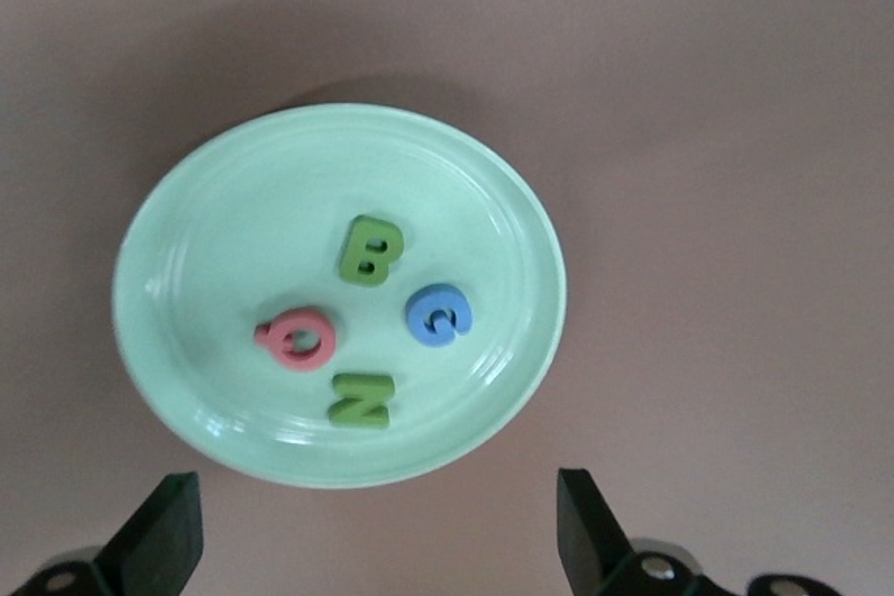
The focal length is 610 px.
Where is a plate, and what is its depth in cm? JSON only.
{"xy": [212, 258], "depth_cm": 27.0}
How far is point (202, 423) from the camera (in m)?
0.290
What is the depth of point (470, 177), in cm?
26.2
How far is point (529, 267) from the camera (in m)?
0.282
